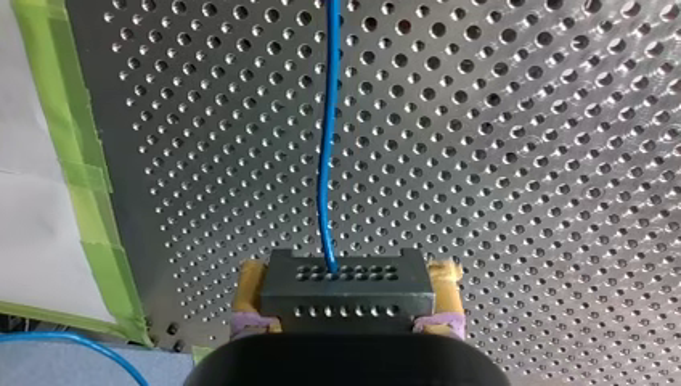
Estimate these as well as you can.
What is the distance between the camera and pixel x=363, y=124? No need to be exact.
0.33 meters
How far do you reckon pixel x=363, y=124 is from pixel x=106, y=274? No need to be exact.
0.32 meters
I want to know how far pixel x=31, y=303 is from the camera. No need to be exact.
0.54 meters
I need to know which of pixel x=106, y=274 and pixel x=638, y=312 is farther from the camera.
pixel x=106, y=274
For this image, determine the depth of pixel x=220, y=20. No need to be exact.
0.30 meters
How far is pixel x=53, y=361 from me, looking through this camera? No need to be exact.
0.56 meters
